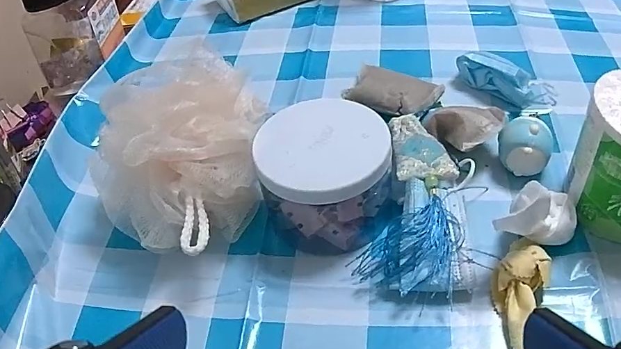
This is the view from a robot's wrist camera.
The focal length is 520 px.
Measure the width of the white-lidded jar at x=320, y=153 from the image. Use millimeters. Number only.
87
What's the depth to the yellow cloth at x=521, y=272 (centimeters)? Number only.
32.4
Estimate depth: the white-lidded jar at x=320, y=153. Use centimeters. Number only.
34.8
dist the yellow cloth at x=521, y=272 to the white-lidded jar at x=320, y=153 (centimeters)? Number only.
15.5
